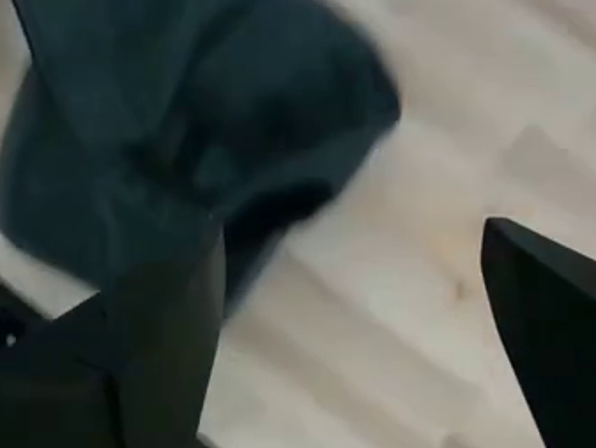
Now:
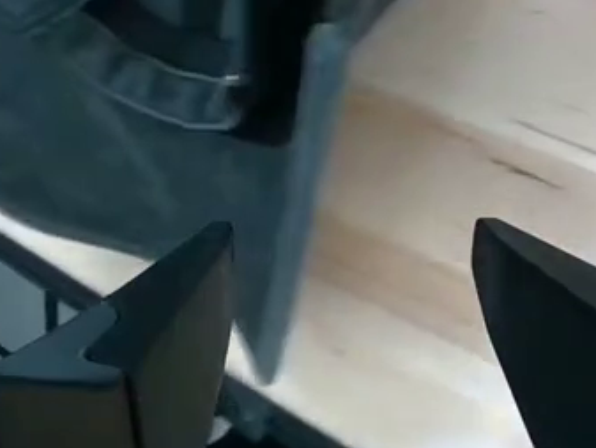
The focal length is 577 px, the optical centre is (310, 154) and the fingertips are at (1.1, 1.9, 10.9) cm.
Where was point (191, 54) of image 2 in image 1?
[177, 187]
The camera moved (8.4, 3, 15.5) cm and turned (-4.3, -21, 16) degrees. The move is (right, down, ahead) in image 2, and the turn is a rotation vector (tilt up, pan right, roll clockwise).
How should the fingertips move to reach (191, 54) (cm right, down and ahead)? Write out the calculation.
Same point in image 1: (177, 187)
Lens distortion: small
Without the rotation = (177, 187) rotated by (4.3, 21, -16) degrees = (397, 149)
Shift in x = 397 - 191 = 206 px
Pixels from centre = 397 - 310 = 87 px
Depth = (focal length * move right - pixels from centre * move ahead) / shift = (577 * 8.4 - 87 * 15.5) / 206 = (4846.8 - 1348.5) / 206 = 3498.3 / 206 = 17.0 cm
Right of the camera = (x - centre x) * depth / focal length = (191 - 310) * 17.0 / 577 = -3.5 cm
Down from the camera = (y - centre y) * depth / focal length = (54 - 154) * 17.0 / 577 = -2.9 cm
From the fingertips = (right, down, depth) - fingertips = (-3.5, -2.9, 17.0) - (1.1, 1.9, 10.9) = (-4.6, -4.8, 6.1) cm
Would the fingertips close on that exact spot? no
